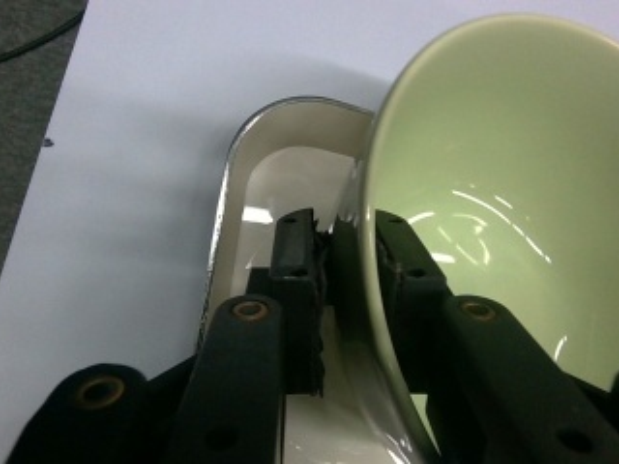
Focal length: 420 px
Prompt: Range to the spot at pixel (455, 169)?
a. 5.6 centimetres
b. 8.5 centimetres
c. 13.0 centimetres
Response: c

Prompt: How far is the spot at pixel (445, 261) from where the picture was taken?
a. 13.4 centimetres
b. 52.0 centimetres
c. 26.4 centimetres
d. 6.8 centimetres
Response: a

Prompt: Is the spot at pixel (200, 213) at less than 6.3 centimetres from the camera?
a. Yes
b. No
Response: b

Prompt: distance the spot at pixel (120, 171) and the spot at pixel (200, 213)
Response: 2.6 centimetres

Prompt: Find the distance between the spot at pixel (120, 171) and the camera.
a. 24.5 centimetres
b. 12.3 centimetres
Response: b

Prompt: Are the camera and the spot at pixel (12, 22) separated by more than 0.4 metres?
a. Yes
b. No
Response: a

